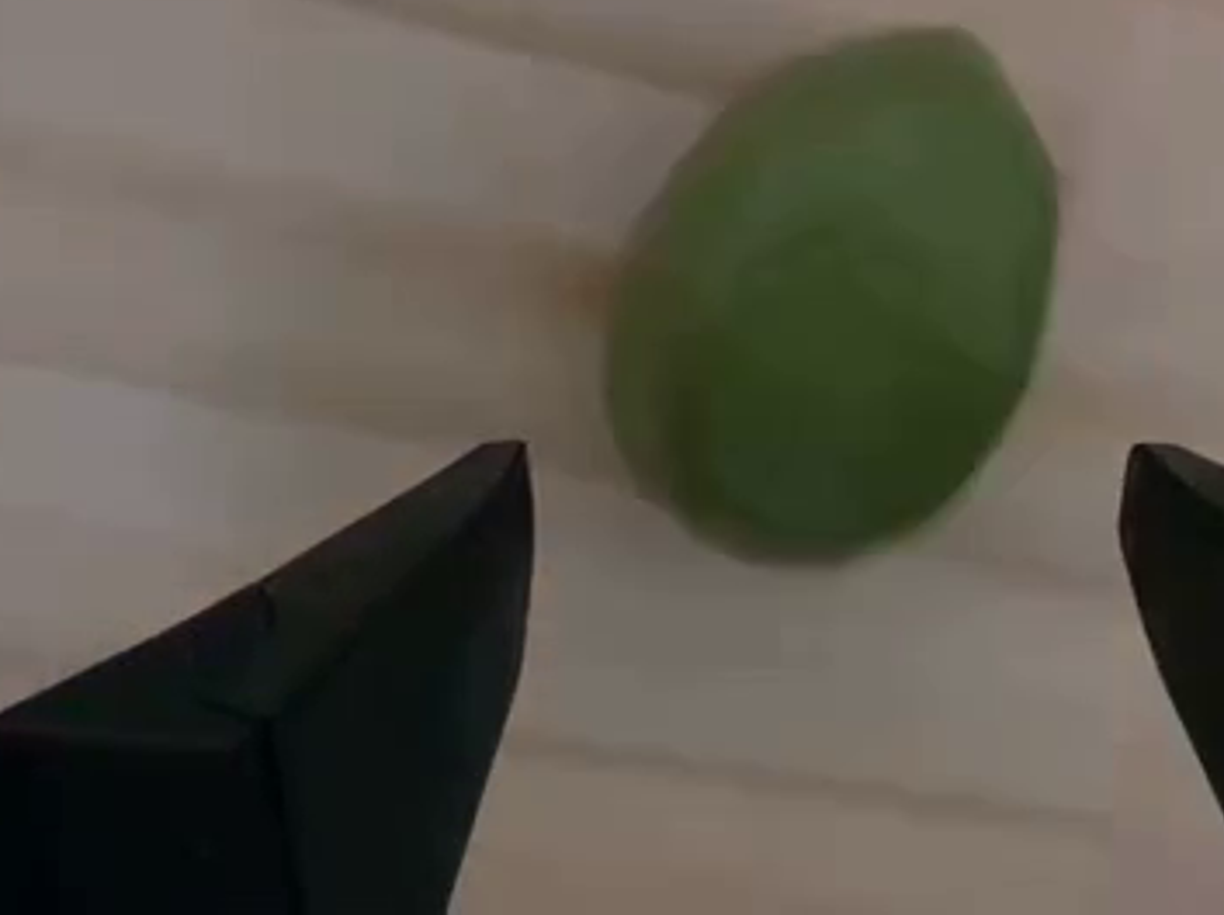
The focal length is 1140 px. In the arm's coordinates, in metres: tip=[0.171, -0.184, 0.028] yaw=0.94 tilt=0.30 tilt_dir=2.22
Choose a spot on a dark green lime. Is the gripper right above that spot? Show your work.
Dark green lime: pixel (833, 292)
Going straight down, the gripper lands at: (848, 487)
Error right in the image ≈ -0.003 m
Error up in the image ≈ 0.019 m
Image right, in the arm's axes = (cos(yaw), sin(yaw)) = (cos(0.94), sin(0.94)) = (0.590, 0.808)
Image up, in the arm's axes = (-sin(yaw), cos(yaw)) = (-0.808, 0.590)
Move = error right × image right + error up × image up = -0.003 × (0.590, 0.808) + 0.019 × (-0.808, 0.590) = (-0.017, 0.009) m
Target = tip + move = (0.171, -0.184) + (-0.017, 0.009) = (0.154, -0.175) m
Length of the move = √((-0.017)² + 0.009²) = 0.019 m
Lined up (within 0.02 m)? 0.019 < 0.02, so yes
